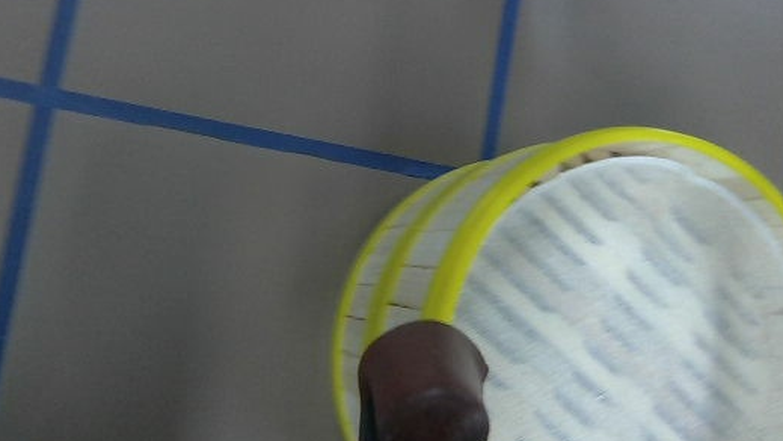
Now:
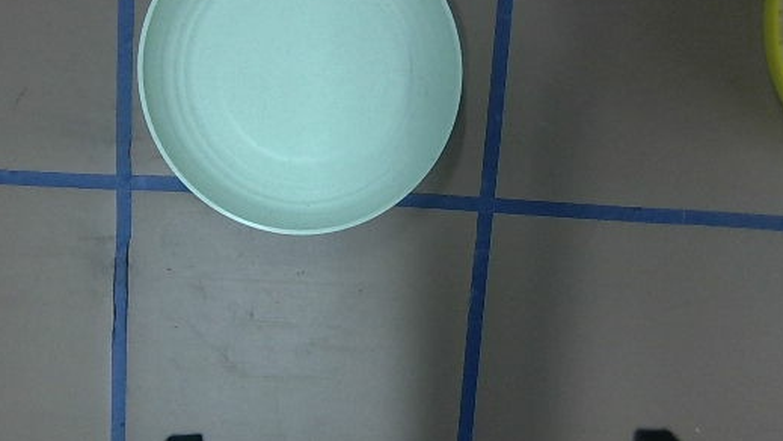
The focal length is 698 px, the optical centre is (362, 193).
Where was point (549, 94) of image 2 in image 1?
out of view
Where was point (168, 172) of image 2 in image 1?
out of view
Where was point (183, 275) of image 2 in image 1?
out of view
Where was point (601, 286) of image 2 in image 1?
out of view
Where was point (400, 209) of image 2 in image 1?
out of view
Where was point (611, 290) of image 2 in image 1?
out of view
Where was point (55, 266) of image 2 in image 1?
out of view
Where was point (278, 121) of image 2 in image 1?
out of view
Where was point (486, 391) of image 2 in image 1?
out of view
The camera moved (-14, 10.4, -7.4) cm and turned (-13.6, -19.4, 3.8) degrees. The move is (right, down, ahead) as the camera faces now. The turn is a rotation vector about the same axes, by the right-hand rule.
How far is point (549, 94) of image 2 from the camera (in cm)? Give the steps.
In image 1: out of view, so can't triangulate
Estimated depth ~ 45.5 cm
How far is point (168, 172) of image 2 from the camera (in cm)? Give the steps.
In image 1: out of view, so can't triangulate
Estimated depth ~ 46.7 cm
